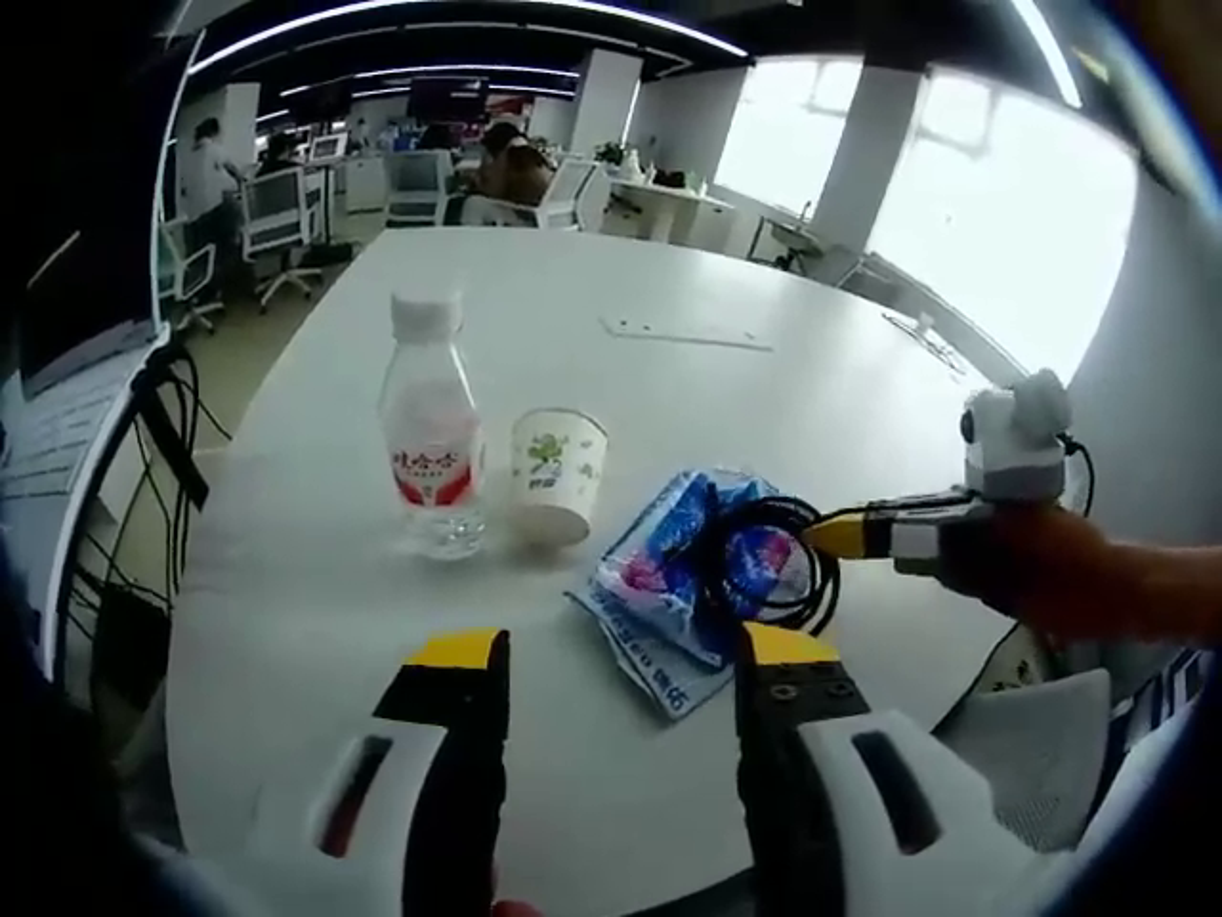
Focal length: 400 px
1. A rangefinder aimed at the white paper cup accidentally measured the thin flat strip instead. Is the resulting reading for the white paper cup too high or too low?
too high
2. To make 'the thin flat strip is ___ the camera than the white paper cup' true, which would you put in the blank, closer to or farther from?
farther from
